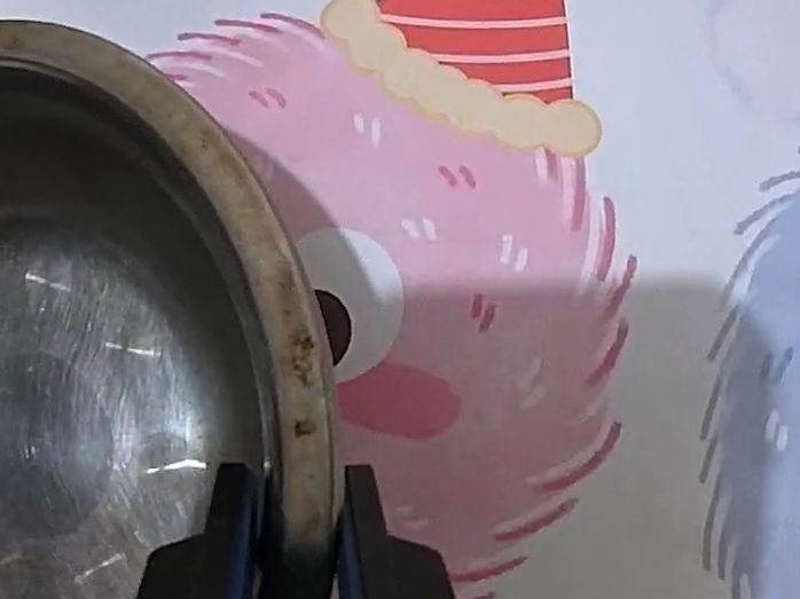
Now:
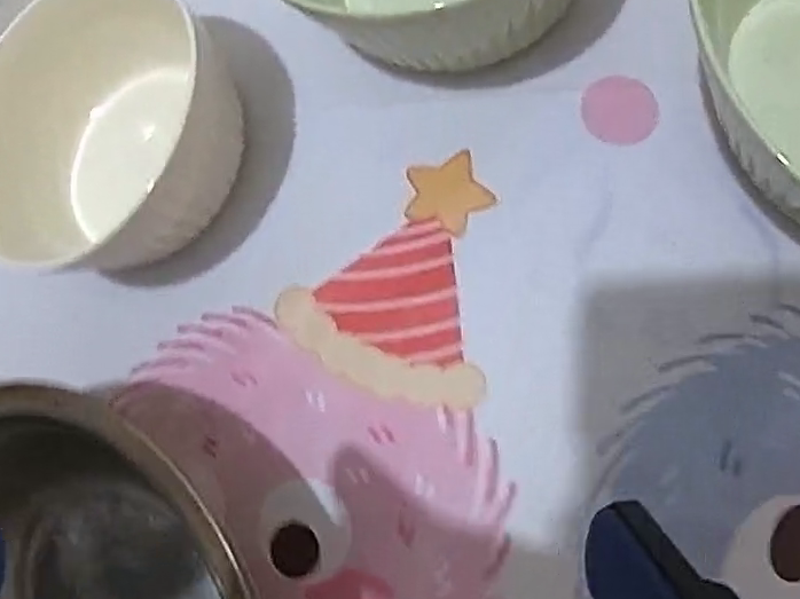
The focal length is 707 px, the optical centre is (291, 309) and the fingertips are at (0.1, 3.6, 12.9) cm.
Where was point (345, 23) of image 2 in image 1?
out of view
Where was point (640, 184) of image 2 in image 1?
out of view
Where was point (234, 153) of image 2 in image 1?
out of view
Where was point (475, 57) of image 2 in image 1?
out of view
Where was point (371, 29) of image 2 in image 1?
out of view
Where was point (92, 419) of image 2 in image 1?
[97, 65]
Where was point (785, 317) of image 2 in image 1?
out of view
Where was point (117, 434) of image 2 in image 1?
[134, 82]
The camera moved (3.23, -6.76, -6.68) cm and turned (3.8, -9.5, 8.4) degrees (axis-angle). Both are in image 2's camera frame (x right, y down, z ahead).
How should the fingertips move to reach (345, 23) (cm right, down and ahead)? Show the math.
Same point in image 1: out of view, so can't triangulate
Estimated depth ≈ 18.2 cm
Right of the camera ≈ 1.5 cm
Down from the camera ≈ -7.8 cm
From the fingertips = (right, down, depth) − fingertips = (1.5, -7.8, 18.2) − (0.1, 3.6, 12.9) = (1.4, -11.4, 5.3) cm
Would closing now pinch that exact spot? no
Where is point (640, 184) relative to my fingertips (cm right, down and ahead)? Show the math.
Same point in image 1: out of view, so can't triangulate
Estimated depth ≈ 19.4 cm
Right of the camera ≈ 10.6 cm
Down from the camera ≈ -3.8 cm
From the fingertips = (right, down, depth) − fingertips = (10.6, -3.8, 19.4) − (0.1, 3.6, 12.9) = (10.5, -7.4, 6.5) cm
Would closing now pinch that exact spot? no
